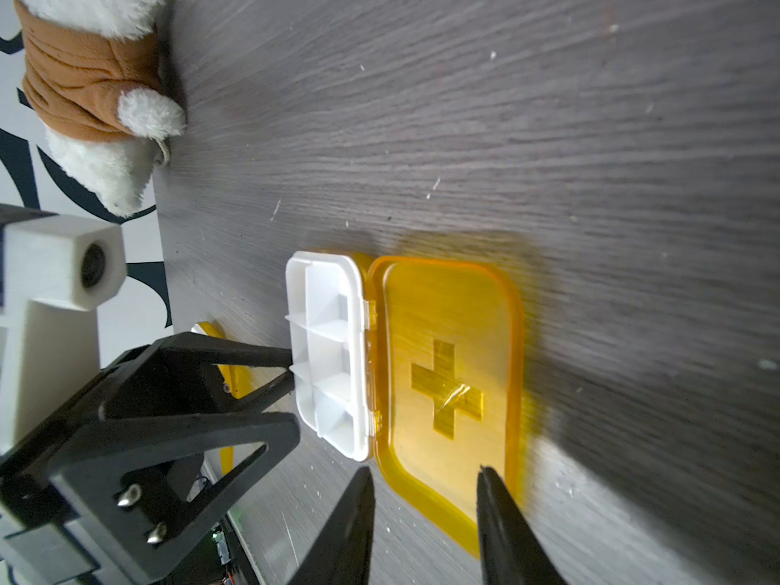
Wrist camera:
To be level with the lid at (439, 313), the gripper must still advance 4.3 centimeters.
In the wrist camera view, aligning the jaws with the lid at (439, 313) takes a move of 0.1 centimeters to the right and 2.8 centimeters up.
